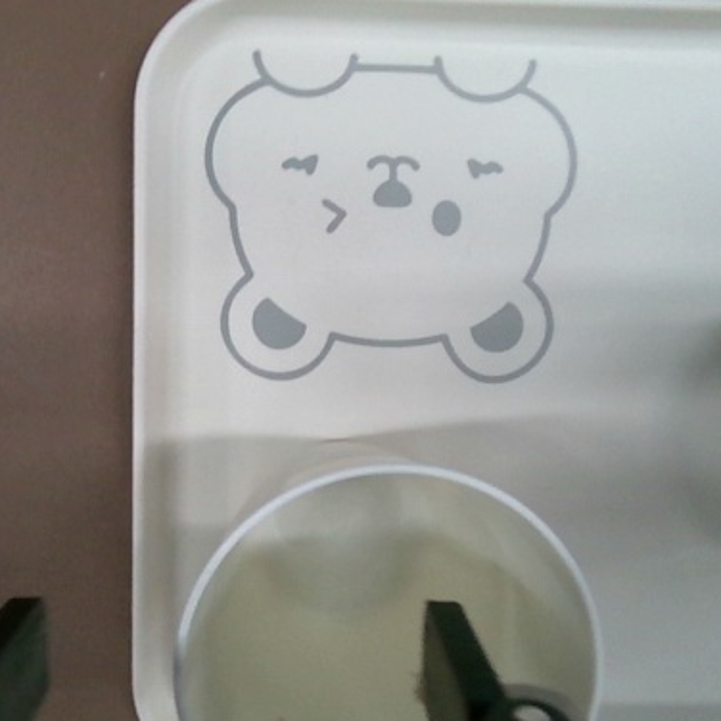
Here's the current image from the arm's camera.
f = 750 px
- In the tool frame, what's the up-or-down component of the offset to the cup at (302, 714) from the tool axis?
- 16 mm down
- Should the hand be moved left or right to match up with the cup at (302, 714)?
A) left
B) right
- B) right
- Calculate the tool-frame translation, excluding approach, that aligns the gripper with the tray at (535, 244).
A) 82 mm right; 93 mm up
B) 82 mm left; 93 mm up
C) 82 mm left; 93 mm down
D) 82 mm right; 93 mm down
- A) 82 mm right; 93 mm up
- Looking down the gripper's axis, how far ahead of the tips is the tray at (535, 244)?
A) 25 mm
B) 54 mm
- B) 54 mm
